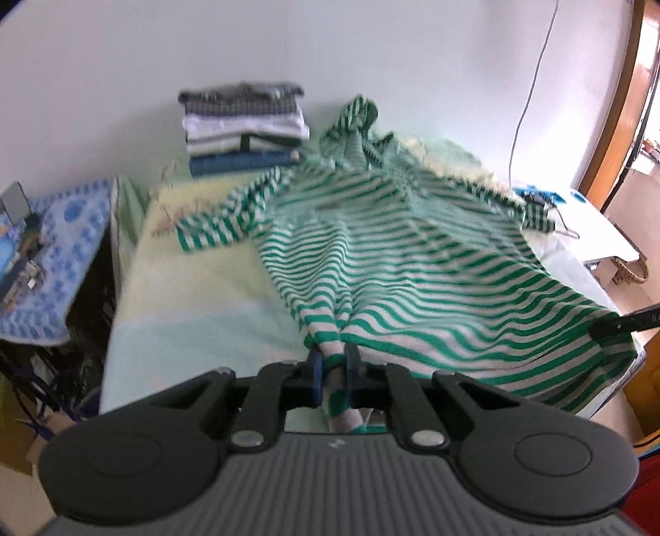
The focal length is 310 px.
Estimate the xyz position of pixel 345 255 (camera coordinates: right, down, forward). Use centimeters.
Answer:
(0.6, -2.6, 41.5)

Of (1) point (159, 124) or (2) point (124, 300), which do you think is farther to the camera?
(1) point (159, 124)

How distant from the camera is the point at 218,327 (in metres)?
0.322

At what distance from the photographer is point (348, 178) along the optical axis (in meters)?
0.526

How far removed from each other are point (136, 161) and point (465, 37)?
0.956m

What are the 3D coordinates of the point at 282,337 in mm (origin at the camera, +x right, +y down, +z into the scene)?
(-64, 67, 324)

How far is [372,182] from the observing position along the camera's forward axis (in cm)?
52.0

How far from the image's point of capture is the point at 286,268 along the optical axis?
388 millimetres

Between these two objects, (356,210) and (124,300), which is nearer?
(124,300)

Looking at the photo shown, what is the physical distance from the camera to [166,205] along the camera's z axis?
0.475 m

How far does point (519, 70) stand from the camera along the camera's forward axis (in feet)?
2.342

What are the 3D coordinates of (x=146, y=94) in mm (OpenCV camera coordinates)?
(-457, -423, 519)

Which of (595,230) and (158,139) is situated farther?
(595,230)

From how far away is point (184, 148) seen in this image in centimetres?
65.6

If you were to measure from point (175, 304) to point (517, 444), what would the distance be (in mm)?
373

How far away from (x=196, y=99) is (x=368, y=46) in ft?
1.435

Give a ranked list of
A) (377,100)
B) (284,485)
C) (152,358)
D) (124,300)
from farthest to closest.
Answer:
(377,100), (124,300), (152,358), (284,485)

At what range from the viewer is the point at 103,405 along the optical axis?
233 mm

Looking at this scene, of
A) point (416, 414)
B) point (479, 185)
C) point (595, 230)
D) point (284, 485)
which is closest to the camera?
point (284, 485)

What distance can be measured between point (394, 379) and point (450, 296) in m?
0.310

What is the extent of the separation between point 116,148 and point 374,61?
69.2 cm

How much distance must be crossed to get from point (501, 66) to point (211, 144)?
87.2cm

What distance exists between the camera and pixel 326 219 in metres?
0.474
